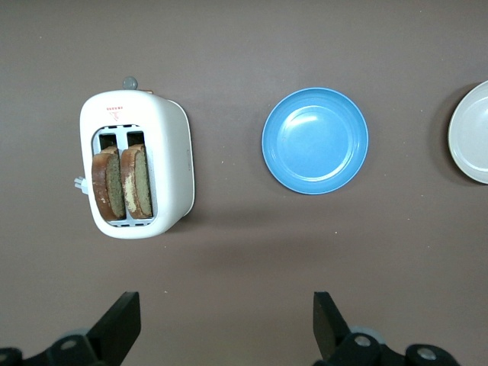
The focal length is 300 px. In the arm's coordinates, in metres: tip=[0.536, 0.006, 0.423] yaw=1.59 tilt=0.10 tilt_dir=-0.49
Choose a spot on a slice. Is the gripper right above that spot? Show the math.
Slice: at (105, 167)
Where the gripper would land: (251, 180)
Offset right in the picture ≈ -0.186 m
Offset up in the picture ≈ 0.051 m
Picture right, in the arm's axes = (cos(yaw), sin(yaw)) = (cos(1.59), sin(1.59)) = (-0.019, 1.000)
Picture up, in the arm's axes = (-sin(yaw), cos(yaw)) = (-1.000, -0.019)
Move = offset right × picture right + offset up × picture up = -0.186 × (-0.019, 1.000) + 0.051 × (-1.000, -0.019) = (-0.047, -0.187) m
Goal = tip + move = (0.536, 0.006) + (-0.047, -0.187) = (0.489, -0.181) m
Distance to move = √((-0.047)² + (-0.187)²) = 0.193 m
Lined up (within 0.02 m)? 0.193 ≥ 0.02, so no
